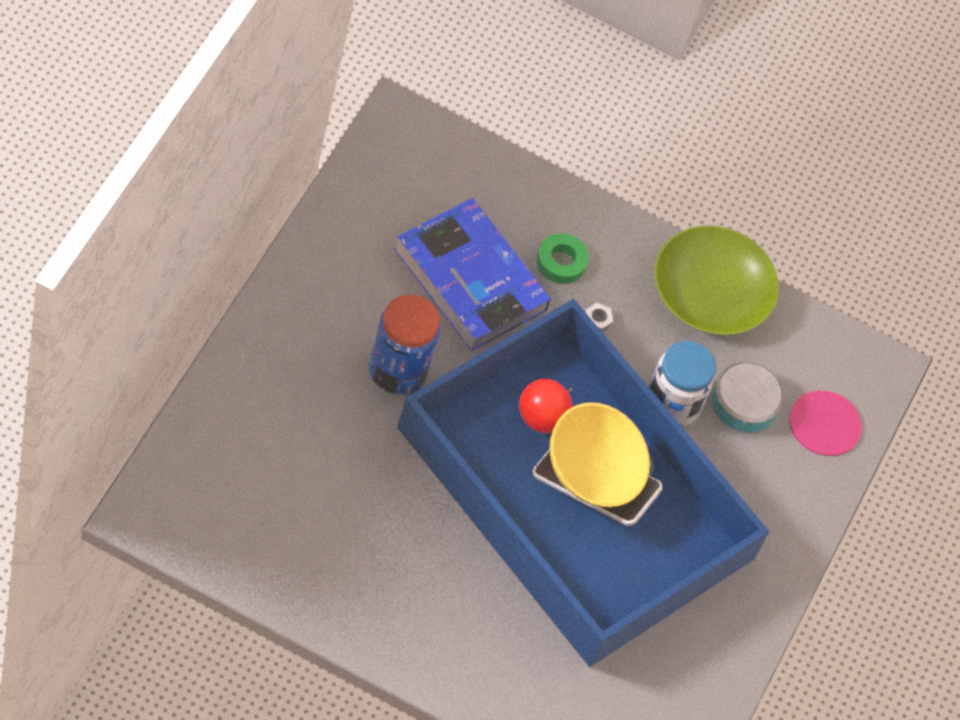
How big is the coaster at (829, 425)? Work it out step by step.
Physical size: about 8.8 cm
Edges: (793, 407), (857, 439)
Apparent size = sqrt((857 - 793)^2 + (439 - 407)^2) = 72 px
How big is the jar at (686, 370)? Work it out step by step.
Physical size: about 8.9 cm
Edges: (668, 409), (700, 344)
Apparent size = sqrt((700 - 668)^2 + (409 - 344)^2) = 72 px
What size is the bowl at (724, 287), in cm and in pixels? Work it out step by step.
Physical size: about 15.5 cm
Edges: (673, 236), (759, 323)
Apparent size = sqrt((759 - 673)^2 + (323 - 236)^2) = 122 px
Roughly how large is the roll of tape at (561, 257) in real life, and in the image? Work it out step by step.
Physical size: about 6.4 cm
Edges: (538, 250), (586, 266)
Apparent size = sqrt((586 - 538)^2 + (266 - 250)^2) = 51 px
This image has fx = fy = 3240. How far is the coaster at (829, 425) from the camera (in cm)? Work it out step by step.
Distance from the camera = focal length * physical size / apparent size = 3240 * 8.8 / 72 = 396.0 cm
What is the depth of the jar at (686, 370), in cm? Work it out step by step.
Distance from the camera = focal length * physical size / apparent size = 3240 * 8.9 / 72 = 400.5 cm
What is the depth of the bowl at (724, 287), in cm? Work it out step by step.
Distance from the camera = focal length * physical size / apparent size = 3240 * 15.5 / 122 = 411.6 cm
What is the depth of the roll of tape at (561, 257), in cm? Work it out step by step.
Distance from the camera = focal length * physical size / apparent size = 3240 * 6.4 / 51 = 406.6 cm
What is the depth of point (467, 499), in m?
3.86
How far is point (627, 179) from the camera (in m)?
5.23
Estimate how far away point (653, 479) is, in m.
3.89
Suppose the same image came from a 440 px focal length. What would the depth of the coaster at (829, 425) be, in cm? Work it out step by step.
Distance from the camera = focal length * physical size / apparent size = 440 * 8.8 / 72 = 53.8 cm
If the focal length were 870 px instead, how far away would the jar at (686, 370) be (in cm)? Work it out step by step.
Distance from the camera = focal length * physical size / apparent size = 870 * 8.9 / 72 = 107.5 cm
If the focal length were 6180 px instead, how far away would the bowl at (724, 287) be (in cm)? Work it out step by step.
Distance from the camera = focal length * physical size / apparent size = 6180 * 15.5 / 122 = 785.2 cm
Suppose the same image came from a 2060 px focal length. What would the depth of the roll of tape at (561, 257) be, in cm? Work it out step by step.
Distance from the camera = focal length * physical size / apparent size = 2060 * 6.4 / 51 = 258.5 cm
